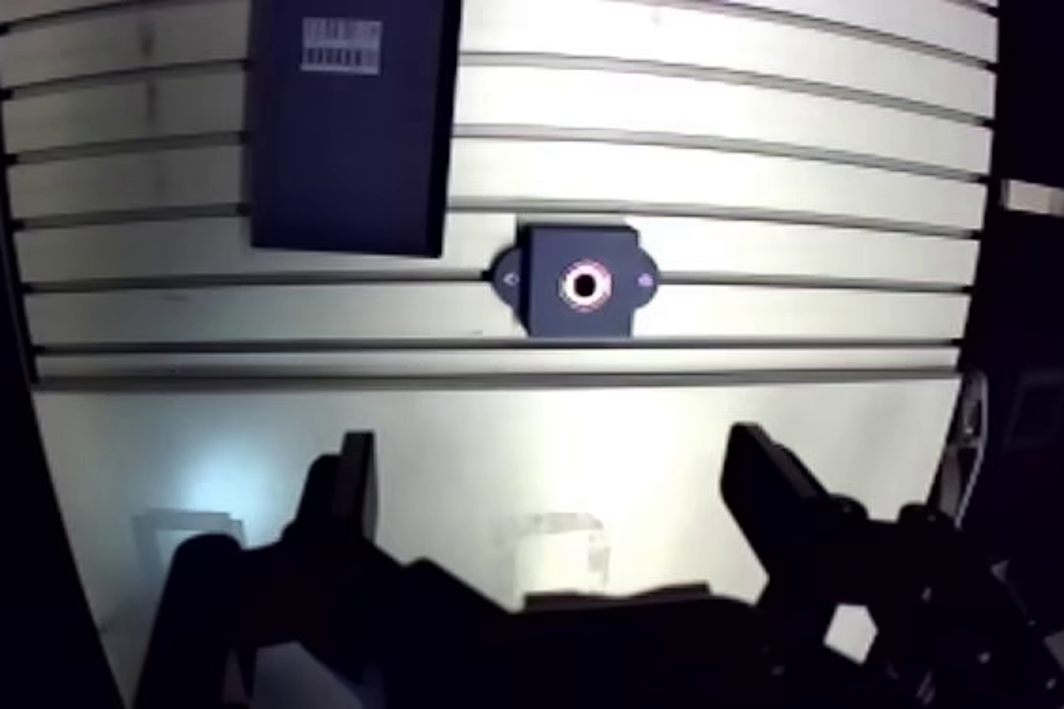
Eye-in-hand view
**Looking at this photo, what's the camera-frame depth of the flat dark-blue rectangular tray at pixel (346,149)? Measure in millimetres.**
459 millimetres

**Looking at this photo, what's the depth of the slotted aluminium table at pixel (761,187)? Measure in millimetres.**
478 millimetres

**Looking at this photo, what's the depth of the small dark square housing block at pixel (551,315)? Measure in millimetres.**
485 millimetres

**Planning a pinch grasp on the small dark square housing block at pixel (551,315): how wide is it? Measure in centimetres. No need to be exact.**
8 centimetres

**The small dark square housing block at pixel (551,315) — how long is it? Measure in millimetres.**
126 millimetres

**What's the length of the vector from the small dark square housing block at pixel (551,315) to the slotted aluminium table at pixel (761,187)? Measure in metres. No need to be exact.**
0.19 metres

